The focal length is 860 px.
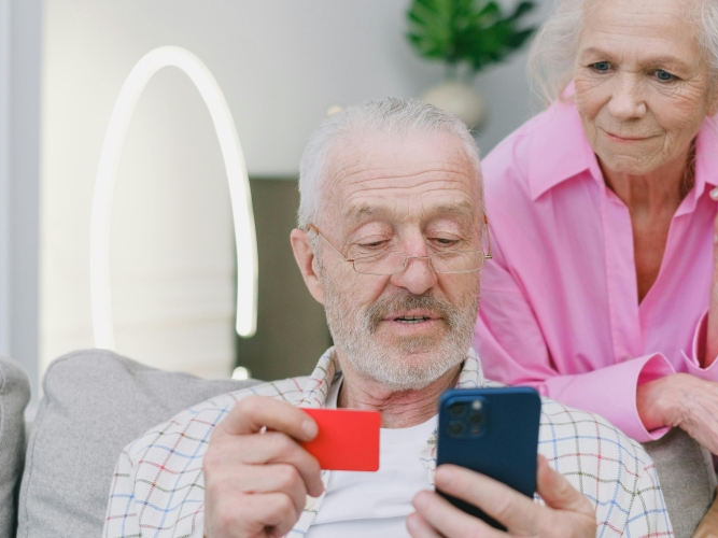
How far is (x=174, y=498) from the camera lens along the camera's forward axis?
1470 millimetres

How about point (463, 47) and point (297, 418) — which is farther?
point (463, 47)

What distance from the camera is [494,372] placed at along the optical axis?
6.22ft

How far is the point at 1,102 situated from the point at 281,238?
1383 mm

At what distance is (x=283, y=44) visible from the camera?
4174 mm

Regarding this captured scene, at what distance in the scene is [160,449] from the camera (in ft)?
5.03

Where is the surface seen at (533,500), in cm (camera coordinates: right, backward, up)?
(18, -90, -24)

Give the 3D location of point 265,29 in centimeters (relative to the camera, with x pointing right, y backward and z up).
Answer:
(-44, -410, 113)

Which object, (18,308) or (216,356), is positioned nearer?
(18,308)

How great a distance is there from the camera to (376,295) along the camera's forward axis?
1433 millimetres

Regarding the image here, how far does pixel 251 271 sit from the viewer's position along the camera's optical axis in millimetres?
2954

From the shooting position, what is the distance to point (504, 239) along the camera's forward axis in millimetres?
1875

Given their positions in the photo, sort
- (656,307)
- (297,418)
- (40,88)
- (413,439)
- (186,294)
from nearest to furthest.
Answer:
(297,418), (413,439), (656,307), (40,88), (186,294)

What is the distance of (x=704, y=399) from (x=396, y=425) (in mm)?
577

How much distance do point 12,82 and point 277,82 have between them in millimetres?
1554

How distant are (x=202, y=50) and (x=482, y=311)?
242 centimetres

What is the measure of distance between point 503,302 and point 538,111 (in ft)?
2.41

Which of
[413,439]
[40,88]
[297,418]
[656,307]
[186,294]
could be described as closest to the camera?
[297,418]

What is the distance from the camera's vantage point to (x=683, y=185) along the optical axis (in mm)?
1836

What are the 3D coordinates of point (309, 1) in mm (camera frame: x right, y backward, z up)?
(-242, -4258, 1313)

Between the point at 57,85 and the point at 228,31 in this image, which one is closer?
the point at 57,85

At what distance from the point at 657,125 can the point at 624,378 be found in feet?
1.62

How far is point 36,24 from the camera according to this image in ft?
9.47
